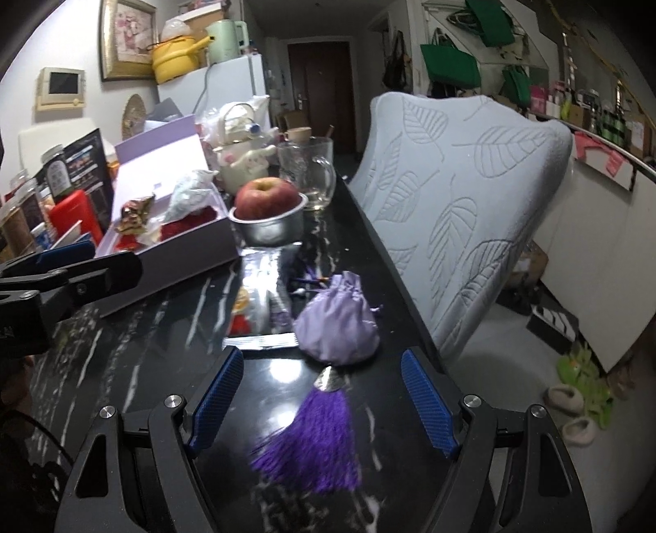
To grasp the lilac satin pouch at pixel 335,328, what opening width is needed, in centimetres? 6.1 centimetres
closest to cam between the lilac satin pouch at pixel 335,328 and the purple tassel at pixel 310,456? the purple tassel
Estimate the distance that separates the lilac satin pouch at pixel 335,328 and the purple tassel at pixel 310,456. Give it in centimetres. 9.0 centimetres
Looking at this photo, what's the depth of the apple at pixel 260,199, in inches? 10.2 inches
